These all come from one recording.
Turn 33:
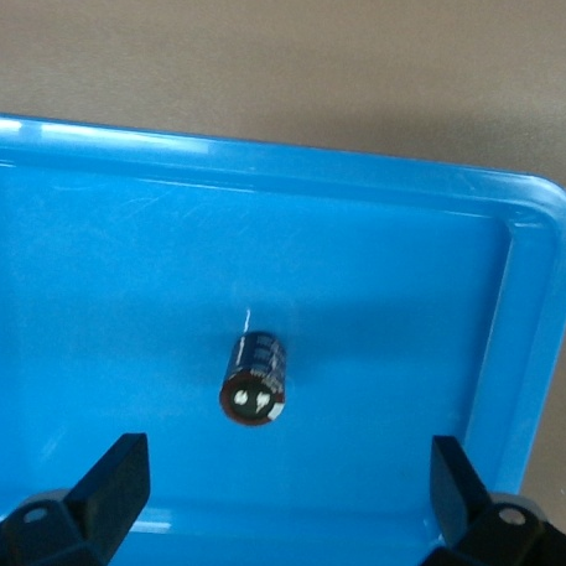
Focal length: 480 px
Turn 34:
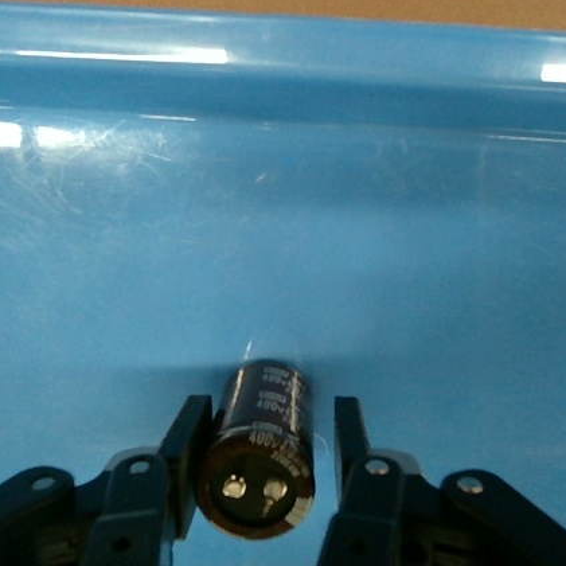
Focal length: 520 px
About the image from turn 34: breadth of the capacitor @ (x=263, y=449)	2.7 centimetres
